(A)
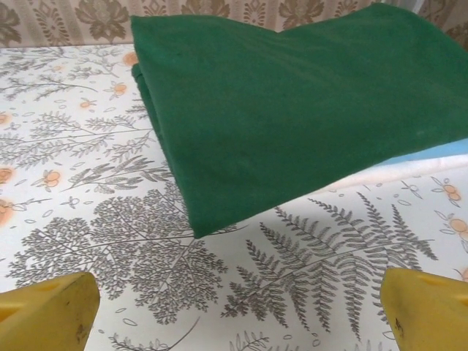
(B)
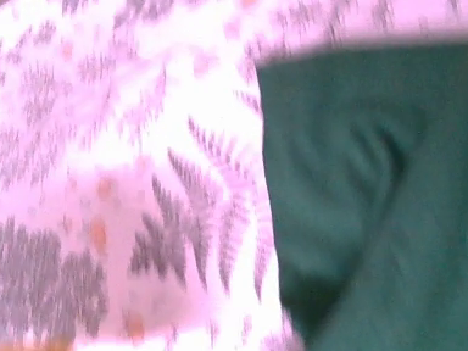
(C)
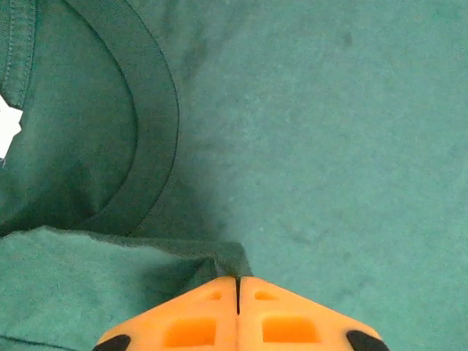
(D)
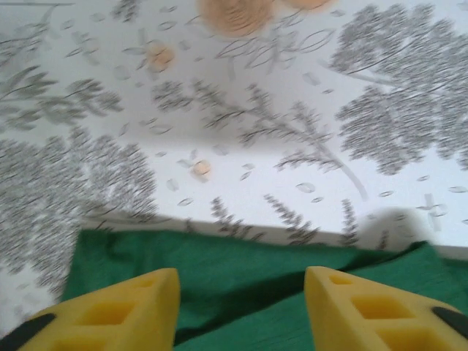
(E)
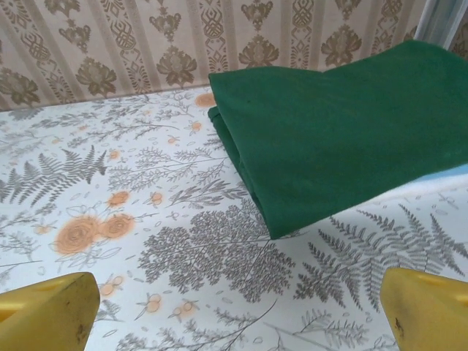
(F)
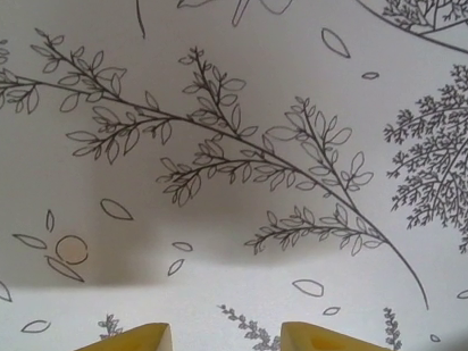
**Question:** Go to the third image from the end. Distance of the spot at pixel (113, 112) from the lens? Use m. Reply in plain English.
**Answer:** Maybe 0.162m.

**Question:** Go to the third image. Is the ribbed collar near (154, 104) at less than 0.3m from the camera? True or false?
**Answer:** True

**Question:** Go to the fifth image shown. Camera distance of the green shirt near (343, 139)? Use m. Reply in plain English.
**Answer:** It's roughly 0.281m from the lens.

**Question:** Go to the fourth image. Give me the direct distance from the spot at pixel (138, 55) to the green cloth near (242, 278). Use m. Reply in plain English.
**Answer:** approx 0.137m

